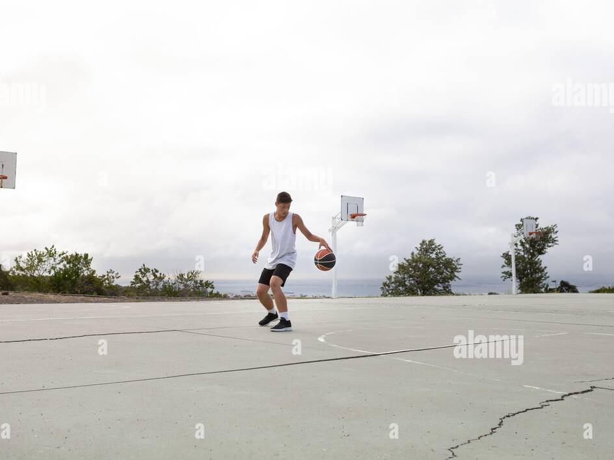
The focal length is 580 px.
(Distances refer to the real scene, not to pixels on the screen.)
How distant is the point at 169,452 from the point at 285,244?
6.33m

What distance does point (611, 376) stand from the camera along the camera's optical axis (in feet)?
16.5

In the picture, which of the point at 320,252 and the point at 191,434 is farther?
the point at 320,252

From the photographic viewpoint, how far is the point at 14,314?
11.6 meters

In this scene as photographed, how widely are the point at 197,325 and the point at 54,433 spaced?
6.58m

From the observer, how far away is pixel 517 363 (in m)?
5.75

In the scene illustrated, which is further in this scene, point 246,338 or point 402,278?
point 402,278

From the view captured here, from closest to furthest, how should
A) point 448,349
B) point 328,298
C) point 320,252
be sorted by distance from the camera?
point 448,349
point 320,252
point 328,298

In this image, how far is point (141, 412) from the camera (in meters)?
3.44

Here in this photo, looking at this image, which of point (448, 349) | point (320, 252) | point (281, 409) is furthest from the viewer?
point (320, 252)

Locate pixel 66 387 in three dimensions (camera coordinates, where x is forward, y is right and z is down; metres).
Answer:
(4.12, -1.71, 1.12)

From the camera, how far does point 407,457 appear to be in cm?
274

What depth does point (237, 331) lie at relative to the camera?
8.49 meters

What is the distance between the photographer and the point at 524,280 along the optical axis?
52102 millimetres

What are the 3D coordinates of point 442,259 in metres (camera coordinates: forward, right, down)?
(50.38, 11.67, 2.53)

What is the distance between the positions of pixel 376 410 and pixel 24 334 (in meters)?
5.66

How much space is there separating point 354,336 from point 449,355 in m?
2.12

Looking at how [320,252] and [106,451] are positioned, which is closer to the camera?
[106,451]

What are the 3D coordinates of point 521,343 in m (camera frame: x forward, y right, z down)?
(7.53, 2.74, 1.45)

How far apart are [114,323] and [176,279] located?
1861 centimetres

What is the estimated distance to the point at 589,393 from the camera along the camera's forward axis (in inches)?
170

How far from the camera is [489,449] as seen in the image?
9.50 ft

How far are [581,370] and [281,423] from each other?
3.38 metres
